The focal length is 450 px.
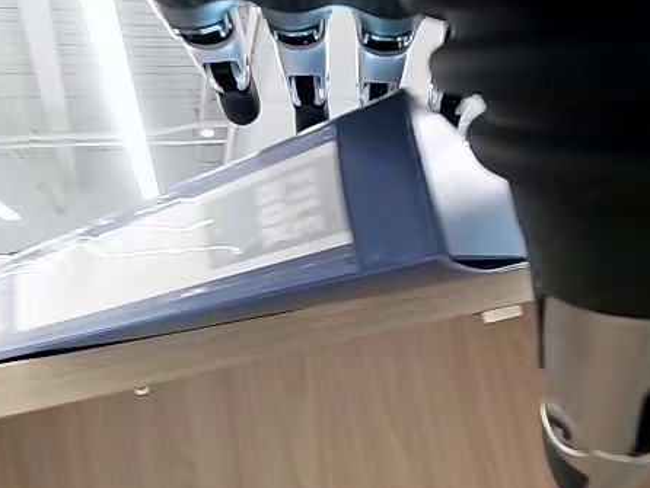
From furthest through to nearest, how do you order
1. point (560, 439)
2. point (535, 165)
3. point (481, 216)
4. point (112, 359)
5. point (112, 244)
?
point (112, 359)
point (112, 244)
point (481, 216)
point (560, 439)
point (535, 165)

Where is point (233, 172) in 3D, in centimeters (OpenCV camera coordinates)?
(-2.1, -1.7, 10.9)

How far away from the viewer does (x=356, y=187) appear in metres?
0.09

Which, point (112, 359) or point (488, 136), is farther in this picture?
point (112, 359)

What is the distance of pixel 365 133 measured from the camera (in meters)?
0.09

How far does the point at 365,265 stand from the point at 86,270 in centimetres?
9.1

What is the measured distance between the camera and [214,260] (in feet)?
0.36

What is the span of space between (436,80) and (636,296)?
4.0 centimetres

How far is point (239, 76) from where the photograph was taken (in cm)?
15.8

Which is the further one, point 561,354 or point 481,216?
point 481,216

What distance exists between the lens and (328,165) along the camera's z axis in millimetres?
93

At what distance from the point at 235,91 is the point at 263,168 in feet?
0.23

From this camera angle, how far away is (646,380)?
6.3 cm

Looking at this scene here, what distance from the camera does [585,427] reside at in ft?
0.24

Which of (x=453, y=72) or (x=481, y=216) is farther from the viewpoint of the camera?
(x=481, y=216)

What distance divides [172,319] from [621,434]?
101 millimetres

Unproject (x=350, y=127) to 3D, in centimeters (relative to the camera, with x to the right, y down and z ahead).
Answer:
(0.5, -2.3, 9.1)

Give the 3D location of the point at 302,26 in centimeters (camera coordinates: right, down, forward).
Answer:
(-0.6, -6.3, 13.4)

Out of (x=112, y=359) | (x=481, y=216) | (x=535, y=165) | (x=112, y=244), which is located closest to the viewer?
(x=535, y=165)

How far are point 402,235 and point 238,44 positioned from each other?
0.294ft

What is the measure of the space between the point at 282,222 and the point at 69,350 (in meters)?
0.11

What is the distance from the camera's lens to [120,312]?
5.01 inches

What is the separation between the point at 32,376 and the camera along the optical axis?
6.07 inches
